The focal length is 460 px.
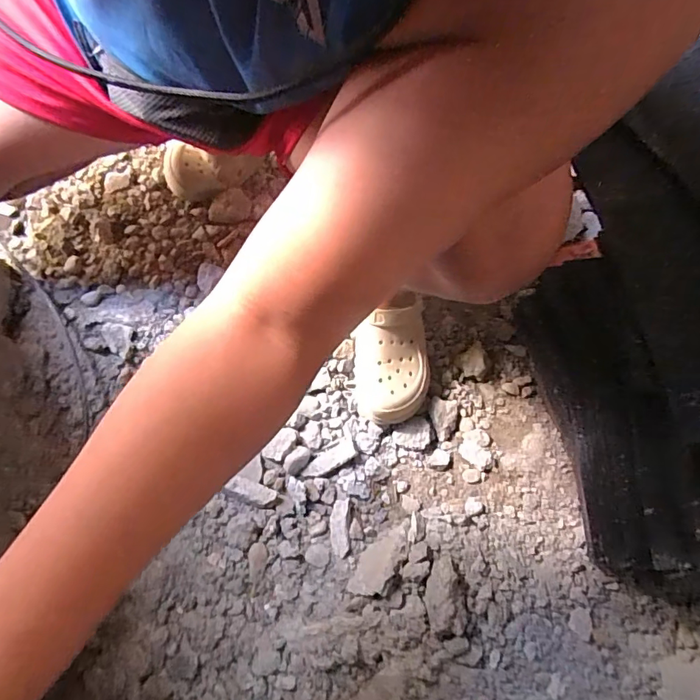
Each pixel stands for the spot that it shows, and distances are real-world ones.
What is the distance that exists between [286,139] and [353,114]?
249 millimetres

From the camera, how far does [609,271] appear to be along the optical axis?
44.7cm

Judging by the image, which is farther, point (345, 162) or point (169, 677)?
point (169, 677)

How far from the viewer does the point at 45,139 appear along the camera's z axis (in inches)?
21.34

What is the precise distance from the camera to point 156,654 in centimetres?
57.2

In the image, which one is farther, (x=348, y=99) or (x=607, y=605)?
(x=607, y=605)

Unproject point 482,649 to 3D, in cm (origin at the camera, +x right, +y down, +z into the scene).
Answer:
(16.4, 37.1, 57.4)

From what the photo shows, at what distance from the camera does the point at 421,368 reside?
26.88 inches

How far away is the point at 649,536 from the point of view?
1.415 ft

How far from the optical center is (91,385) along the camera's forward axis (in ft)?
2.178

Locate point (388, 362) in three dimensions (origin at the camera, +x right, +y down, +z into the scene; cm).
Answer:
(5.7, 1.7, 66.6)

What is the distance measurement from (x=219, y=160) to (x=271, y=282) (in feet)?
1.826

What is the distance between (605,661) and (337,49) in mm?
712

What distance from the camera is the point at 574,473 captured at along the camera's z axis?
665 millimetres

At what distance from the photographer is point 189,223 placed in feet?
2.486

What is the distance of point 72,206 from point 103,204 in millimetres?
46

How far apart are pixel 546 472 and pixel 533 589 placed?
0.157m

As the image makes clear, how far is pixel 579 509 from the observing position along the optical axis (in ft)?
2.126

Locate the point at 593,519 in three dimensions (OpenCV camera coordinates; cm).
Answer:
(26.4, 18.4, 50.0)

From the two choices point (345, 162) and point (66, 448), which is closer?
point (345, 162)

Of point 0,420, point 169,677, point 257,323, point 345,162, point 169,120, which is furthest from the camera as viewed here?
point 0,420

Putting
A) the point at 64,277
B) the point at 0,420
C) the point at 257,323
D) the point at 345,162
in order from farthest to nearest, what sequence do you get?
the point at 64,277 > the point at 0,420 > the point at 257,323 > the point at 345,162

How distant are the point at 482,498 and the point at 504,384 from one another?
7.10 inches
